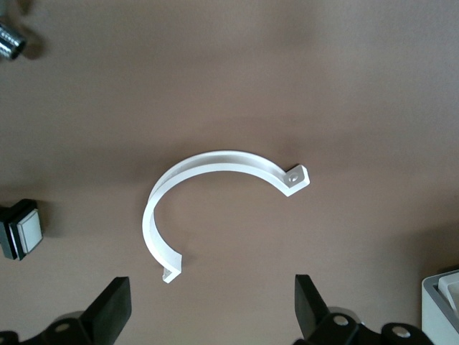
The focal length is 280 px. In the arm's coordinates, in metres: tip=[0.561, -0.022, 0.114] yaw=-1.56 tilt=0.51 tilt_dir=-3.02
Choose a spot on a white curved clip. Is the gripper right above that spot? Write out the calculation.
White curved clip: pixel (216, 160)
Where the gripper would land: (211, 169)
Offset right in the image ≈ 0.004 m
Offset up in the image ≈ 0.017 m
Image right, in the arm's axes = (cos(yaw), sin(yaw)) = (cos(-1.56), sin(-1.56)) = (0.011, -1.000)
Image up, in the arm's axes = (-sin(yaw), cos(yaw)) = (1.000, 0.011)
Move = offset right × image right + offset up × image up = 0.004 × (0.011, -1.000) + 0.017 × (1.000, 0.011) = (0.017, -0.004) m
Goal = tip + move = (0.561, -0.022) + (0.017, -0.004) = (0.578, -0.026) m
Distance to move = √(0.017² + (-0.004)²) = 0.017 m
Lined up (within 0.02 m)? 0.017 < 0.02, so yes
